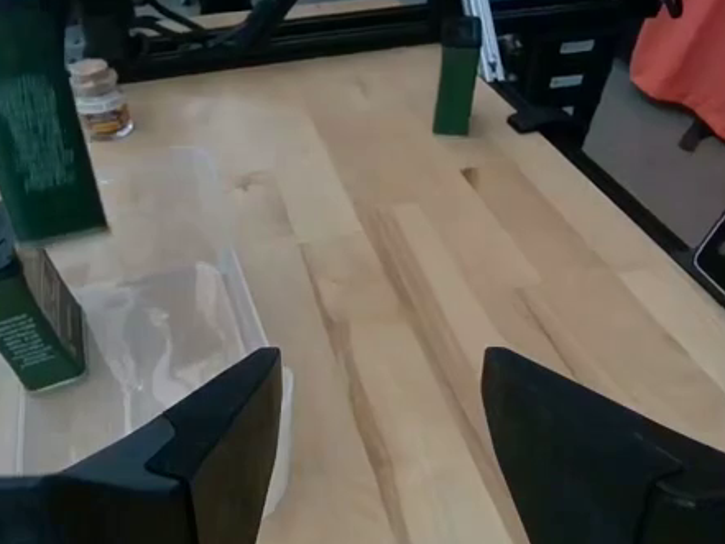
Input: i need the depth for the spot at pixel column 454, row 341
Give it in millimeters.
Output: 304 millimeters
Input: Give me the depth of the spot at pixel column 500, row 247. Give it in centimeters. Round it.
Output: 36 centimeters
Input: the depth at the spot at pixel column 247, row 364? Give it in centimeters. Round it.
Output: 9 centimeters
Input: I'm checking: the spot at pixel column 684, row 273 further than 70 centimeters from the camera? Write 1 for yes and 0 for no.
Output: 0
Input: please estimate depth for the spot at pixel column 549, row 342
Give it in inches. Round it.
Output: 12 inches
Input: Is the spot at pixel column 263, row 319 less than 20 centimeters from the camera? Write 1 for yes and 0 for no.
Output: 0
